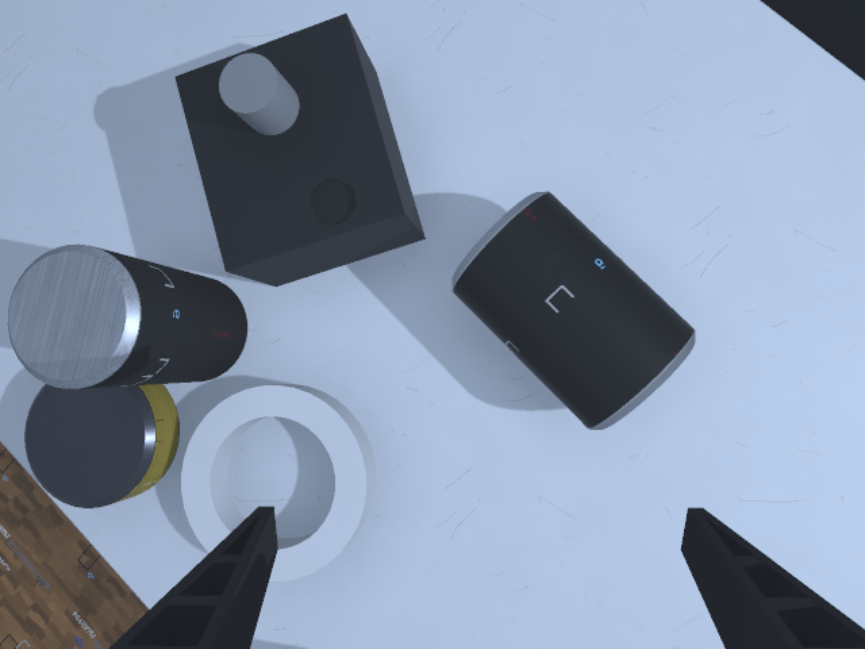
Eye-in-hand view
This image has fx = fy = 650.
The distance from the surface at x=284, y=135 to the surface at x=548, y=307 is 16.2 centimeters.
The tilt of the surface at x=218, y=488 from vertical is 0 deg.
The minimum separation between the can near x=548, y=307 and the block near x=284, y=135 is 3.6 centimeters.
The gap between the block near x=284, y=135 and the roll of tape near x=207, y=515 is 6.1 centimeters.
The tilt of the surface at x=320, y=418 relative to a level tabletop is 0 deg.
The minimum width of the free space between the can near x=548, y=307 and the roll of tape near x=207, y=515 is 9.6 centimeters.
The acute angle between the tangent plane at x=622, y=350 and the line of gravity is 90 deg.
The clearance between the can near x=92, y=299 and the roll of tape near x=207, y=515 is 1.8 centimeters.
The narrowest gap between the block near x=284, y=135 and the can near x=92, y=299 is 2.3 centimeters.
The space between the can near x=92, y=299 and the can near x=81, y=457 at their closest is 0.8 centimeters.
